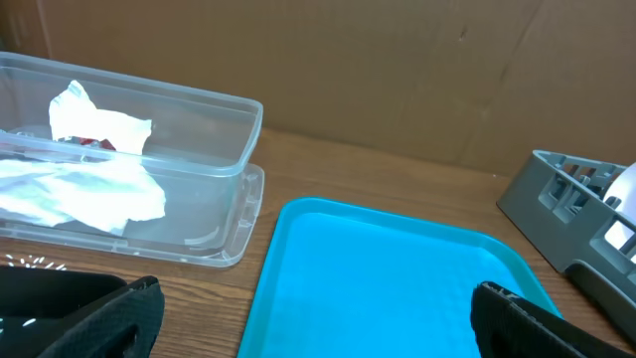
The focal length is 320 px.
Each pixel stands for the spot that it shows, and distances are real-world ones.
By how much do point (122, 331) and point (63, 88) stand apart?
0.424 m

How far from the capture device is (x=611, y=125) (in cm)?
60.3

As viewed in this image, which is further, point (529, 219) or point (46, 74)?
point (529, 219)

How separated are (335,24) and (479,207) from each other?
37.6cm

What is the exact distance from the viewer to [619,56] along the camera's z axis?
0.538 m

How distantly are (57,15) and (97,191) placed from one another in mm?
417

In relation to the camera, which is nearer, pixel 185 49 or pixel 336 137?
pixel 185 49

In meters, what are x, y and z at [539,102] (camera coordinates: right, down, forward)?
(0.399, -0.140, 0.581)

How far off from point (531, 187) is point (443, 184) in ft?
0.432

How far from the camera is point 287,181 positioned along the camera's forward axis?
0.462 m

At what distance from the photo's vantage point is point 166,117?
0.405 meters

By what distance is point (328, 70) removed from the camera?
55.5cm

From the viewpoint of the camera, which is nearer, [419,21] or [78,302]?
[78,302]

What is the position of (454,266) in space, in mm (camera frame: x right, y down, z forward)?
(159, 101, 377)

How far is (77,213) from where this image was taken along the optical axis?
0.958 ft

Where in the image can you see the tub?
[234, 149]

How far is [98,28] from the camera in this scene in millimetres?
526

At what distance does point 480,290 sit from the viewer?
92 millimetres
